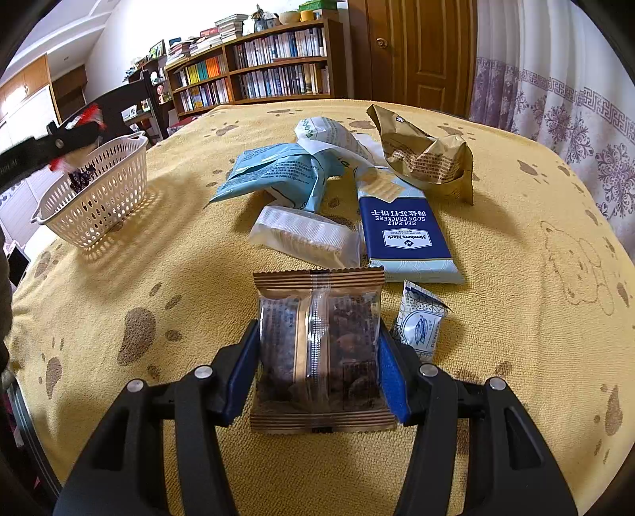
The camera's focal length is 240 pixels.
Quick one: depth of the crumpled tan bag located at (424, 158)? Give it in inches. 6.0
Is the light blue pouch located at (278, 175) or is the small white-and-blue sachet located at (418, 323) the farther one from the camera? light blue pouch
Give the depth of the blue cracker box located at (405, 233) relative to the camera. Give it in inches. 5.6
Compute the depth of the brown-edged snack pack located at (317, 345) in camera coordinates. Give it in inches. 3.9
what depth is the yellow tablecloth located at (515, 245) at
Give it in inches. 5.8
